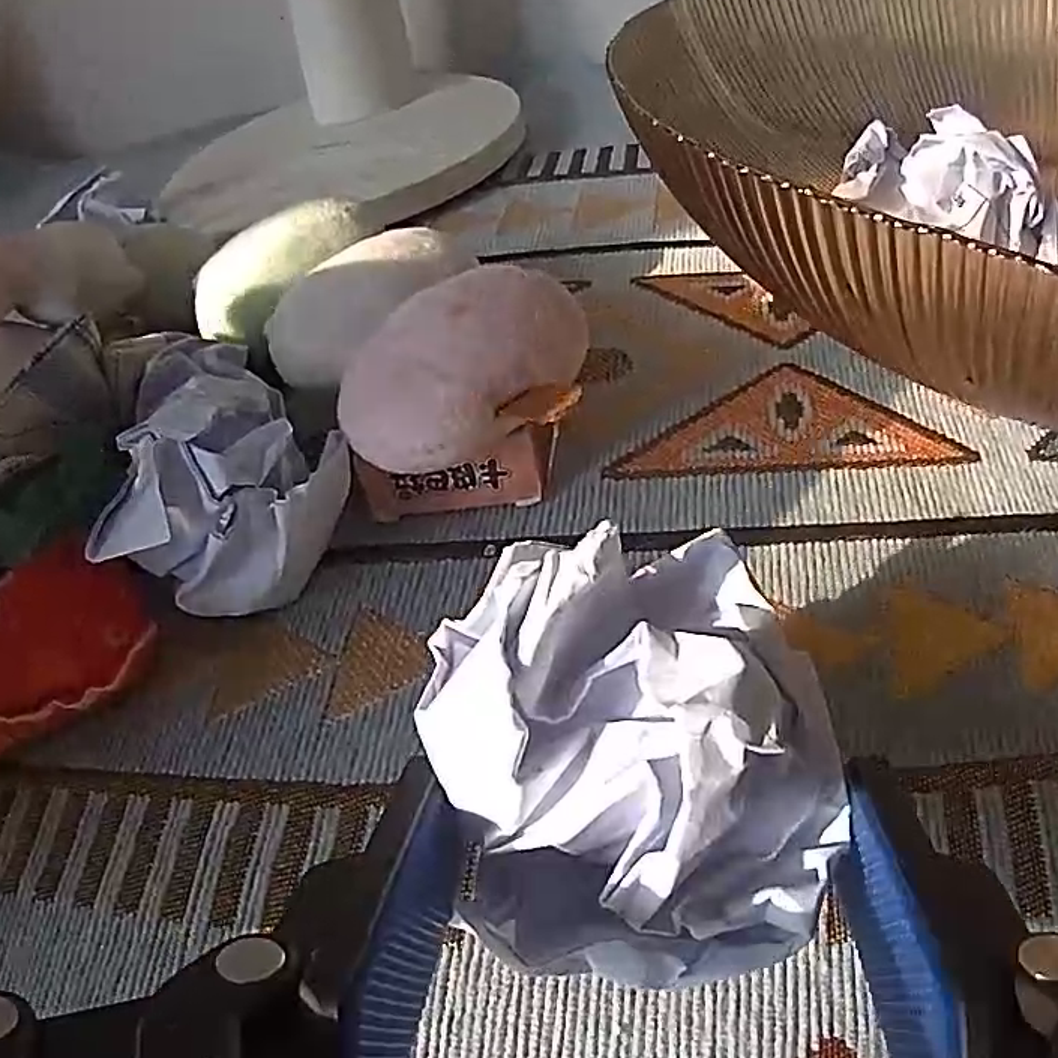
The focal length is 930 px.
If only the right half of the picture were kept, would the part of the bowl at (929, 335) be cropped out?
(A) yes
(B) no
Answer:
B
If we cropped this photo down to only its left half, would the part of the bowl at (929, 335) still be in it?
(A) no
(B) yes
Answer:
A
